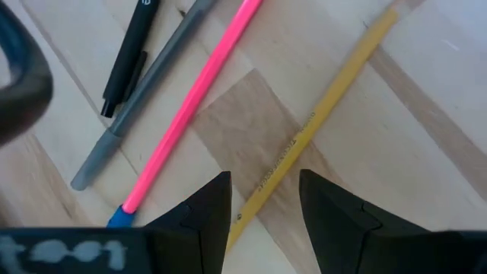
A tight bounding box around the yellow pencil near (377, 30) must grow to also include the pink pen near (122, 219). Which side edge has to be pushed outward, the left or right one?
Left.

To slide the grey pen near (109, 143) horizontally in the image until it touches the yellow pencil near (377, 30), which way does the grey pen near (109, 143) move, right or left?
Right.

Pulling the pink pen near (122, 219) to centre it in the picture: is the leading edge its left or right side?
Right.

